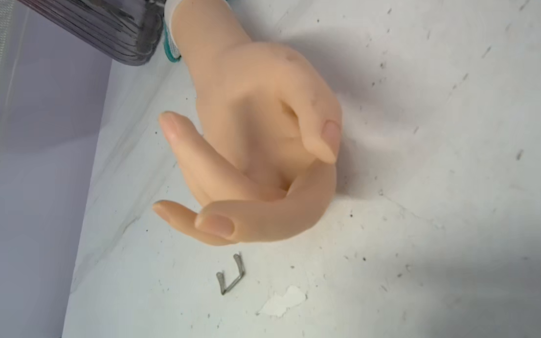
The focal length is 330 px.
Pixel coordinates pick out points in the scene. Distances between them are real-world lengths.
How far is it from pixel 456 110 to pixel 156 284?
0.881 ft

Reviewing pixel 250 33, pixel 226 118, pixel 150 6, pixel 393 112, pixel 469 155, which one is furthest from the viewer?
pixel 150 6

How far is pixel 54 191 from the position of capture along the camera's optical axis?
0.589 metres

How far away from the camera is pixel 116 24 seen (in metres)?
0.416

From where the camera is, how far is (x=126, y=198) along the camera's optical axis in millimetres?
407

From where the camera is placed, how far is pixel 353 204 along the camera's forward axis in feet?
0.483

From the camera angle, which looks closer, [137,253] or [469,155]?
[469,155]

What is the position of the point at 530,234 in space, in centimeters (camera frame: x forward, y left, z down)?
(9.3, -8.1, 1.9)

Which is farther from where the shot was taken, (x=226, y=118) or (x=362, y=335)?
(x=226, y=118)

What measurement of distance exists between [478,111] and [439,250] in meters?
0.049

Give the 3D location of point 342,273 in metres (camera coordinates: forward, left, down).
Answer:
(0.144, -0.033, 0.044)

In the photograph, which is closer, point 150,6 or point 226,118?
point 226,118

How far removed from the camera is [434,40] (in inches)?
5.32

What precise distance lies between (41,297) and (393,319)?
637mm

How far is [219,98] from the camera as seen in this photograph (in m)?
0.177

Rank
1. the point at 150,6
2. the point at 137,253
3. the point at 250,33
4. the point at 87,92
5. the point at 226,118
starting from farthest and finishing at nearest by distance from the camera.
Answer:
the point at 87,92 > the point at 150,6 > the point at 137,253 > the point at 250,33 > the point at 226,118

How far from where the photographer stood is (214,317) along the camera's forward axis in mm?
215

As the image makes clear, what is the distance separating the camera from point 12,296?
21.61 inches

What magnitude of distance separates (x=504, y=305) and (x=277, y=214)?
0.080 m

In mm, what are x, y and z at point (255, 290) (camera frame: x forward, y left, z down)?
(188, 8, 67)

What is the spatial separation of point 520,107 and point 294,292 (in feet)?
0.398

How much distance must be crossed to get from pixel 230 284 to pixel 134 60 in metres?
0.328

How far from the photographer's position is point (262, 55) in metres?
0.164
